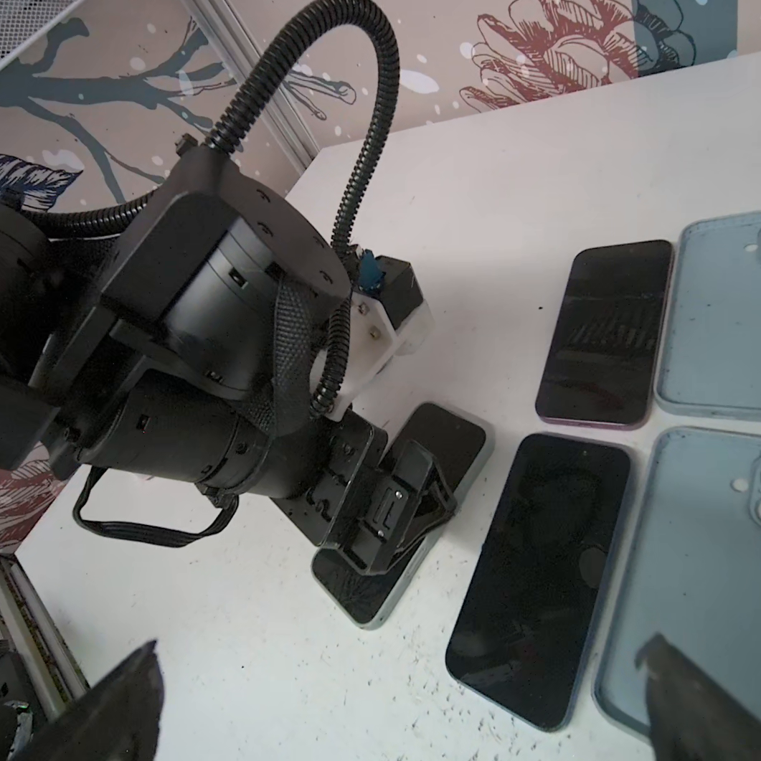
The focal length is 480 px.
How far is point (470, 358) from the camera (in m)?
0.399
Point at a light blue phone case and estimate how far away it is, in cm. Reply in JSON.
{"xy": [734, 351], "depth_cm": 29.4}
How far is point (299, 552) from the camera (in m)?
0.376
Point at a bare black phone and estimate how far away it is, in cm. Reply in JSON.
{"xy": [605, 341], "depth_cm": 33.5}
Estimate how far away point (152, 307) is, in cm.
16.6
